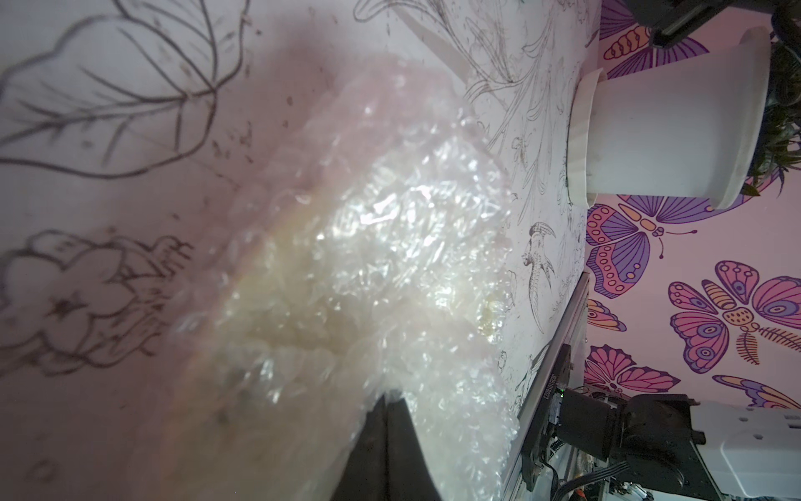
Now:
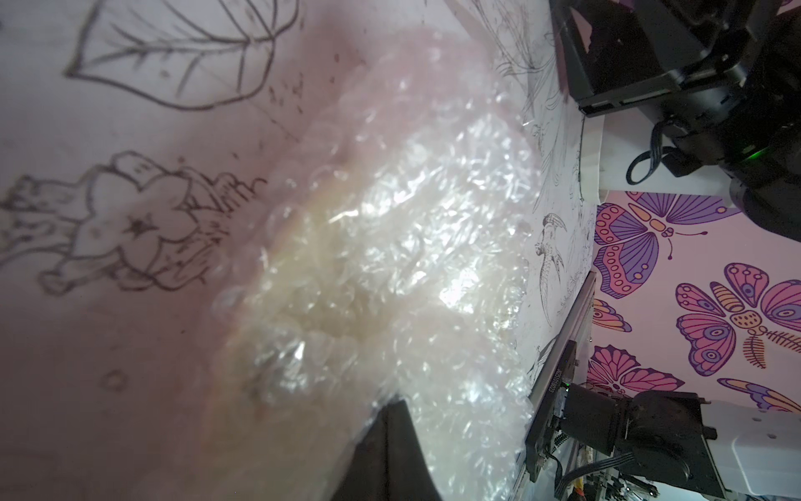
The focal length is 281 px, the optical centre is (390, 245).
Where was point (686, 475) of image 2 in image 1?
[680, 482]
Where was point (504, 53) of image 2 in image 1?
[479, 71]
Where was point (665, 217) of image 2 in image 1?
[655, 216]
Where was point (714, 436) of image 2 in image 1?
[702, 441]
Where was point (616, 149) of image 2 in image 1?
[603, 154]
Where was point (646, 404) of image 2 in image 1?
[637, 410]
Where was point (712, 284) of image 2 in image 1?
[704, 282]
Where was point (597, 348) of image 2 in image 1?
[593, 348]
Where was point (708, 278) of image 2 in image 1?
[700, 276]
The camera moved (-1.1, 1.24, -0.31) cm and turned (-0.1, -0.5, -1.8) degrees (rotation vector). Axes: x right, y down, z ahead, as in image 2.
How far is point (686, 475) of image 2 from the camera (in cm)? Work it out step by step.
In image 1: (680, 482)
Lens distortion: small, but non-square pixels can throw off triangulation
Estimated depth ≈ 27.5 cm
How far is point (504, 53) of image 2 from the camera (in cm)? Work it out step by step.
In image 1: (479, 71)
Lens distortion: small, but non-square pixels can throw off triangulation
Estimated depth ≈ 15.9 cm
